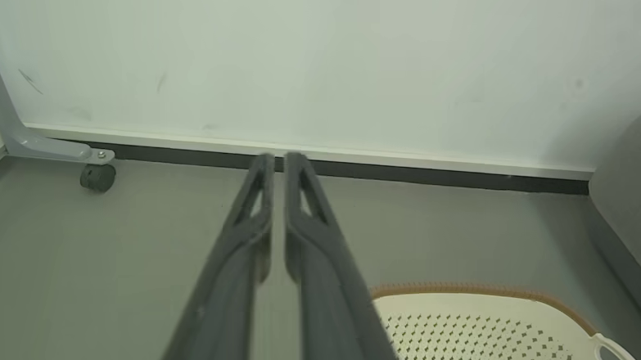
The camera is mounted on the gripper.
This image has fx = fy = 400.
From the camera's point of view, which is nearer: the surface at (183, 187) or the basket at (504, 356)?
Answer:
the basket at (504, 356)
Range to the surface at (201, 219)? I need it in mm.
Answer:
approx. 707 mm
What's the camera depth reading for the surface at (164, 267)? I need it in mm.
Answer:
approx. 620 mm
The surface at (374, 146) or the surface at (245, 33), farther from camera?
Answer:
the surface at (374, 146)
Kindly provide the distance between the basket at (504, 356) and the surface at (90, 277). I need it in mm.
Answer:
approx. 601 mm
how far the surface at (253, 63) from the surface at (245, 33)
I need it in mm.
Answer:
approx. 54 mm
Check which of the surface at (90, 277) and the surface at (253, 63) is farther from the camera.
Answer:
the surface at (253, 63)
